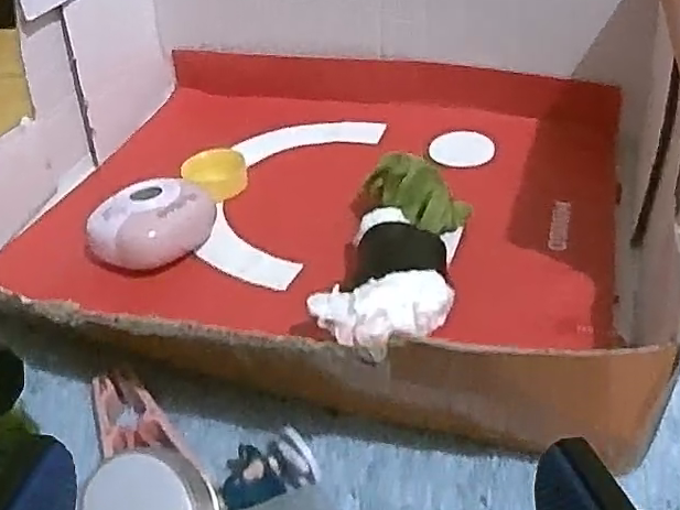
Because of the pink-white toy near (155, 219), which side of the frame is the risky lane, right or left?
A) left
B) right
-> A)
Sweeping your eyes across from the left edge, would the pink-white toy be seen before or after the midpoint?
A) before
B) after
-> A)
